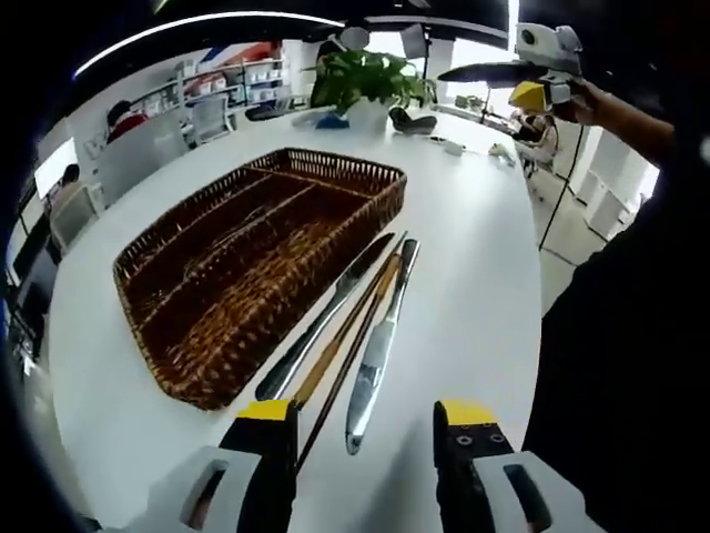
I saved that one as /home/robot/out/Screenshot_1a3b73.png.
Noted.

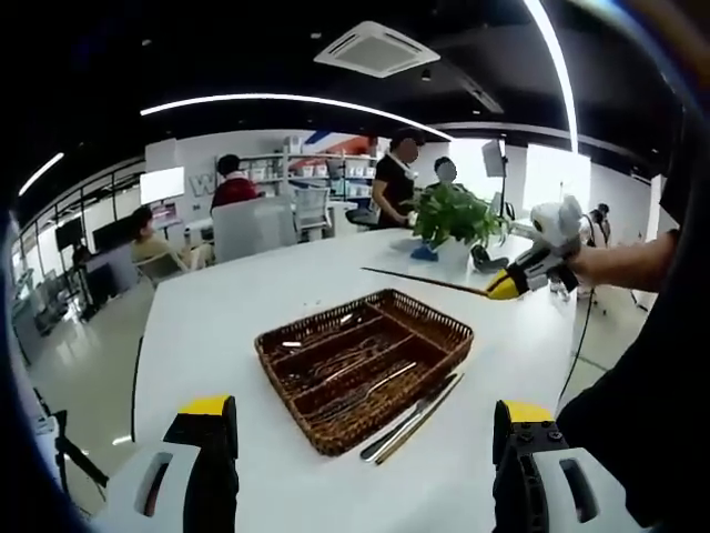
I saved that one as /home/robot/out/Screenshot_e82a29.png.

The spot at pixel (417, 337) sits 417 millimeters from the camera.
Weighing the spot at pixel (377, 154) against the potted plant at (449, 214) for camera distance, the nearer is the potted plant at (449, 214).
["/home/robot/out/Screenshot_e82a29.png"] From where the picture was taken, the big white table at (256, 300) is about 618 millimeters away.
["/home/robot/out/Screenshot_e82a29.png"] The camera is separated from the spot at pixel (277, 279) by 755 millimeters.
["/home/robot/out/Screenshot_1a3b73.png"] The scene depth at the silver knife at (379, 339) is 187 millimeters.
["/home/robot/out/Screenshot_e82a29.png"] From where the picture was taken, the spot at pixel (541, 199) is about 3471 millimeters away.
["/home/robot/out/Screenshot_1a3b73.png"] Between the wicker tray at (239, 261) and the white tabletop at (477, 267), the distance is 260 millimeters.
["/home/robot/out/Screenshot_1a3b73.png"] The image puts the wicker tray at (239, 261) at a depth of 204 millimeters.
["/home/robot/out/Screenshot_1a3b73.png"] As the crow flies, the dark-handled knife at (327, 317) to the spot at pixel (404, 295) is 74 millimeters.
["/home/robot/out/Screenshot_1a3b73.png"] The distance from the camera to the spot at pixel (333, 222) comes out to 276 millimeters.
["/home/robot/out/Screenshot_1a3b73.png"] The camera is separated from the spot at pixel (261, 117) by 1388 millimeters.
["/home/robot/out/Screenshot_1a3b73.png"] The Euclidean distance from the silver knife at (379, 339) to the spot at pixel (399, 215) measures 186 millimeters.
